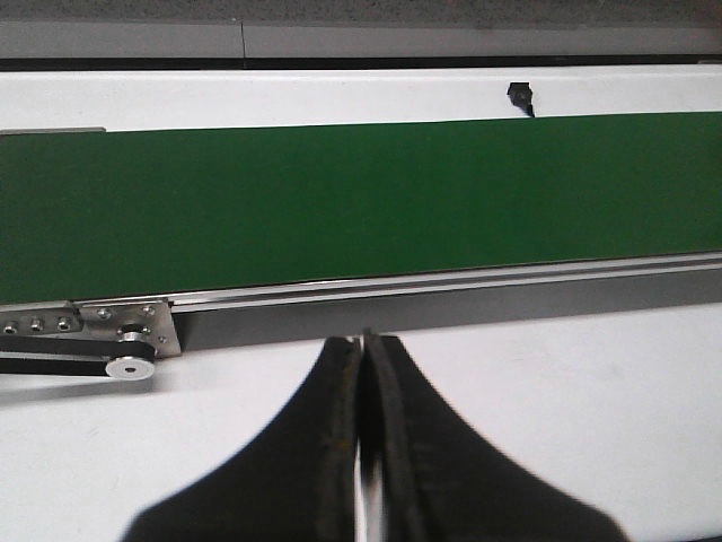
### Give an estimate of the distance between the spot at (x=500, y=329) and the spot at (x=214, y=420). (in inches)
8.4 inches

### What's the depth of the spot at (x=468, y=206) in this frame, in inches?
15.6 inches

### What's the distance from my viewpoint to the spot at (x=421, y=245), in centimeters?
36.9 centimeters

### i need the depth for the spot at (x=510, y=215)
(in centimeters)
39.3 centimeters

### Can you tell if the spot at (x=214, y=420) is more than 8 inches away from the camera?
yes

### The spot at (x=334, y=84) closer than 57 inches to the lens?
yes

